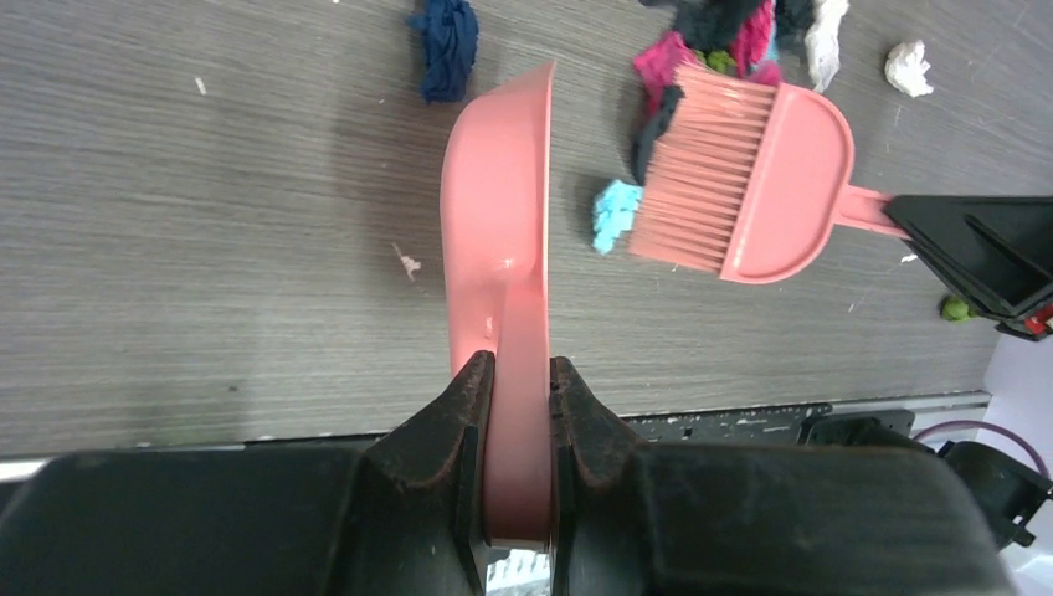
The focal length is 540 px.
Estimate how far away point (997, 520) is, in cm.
43.1
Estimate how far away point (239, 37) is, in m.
0.223
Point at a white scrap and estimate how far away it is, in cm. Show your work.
Pixel: (904, 65)
Edges: (885, 76), (929, 65)
Size in the image = √((929 − 885)² + (76 − 65)²) = 45 px
Actual size ≈ 3.5 cm
Depth = focal length × actual size ÷ size in the image = 540 × 3.5 ÷ 45 = 42.0 cm
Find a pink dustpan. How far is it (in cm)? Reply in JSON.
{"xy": [494, 168], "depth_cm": 15.9}
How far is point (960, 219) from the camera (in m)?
0.284
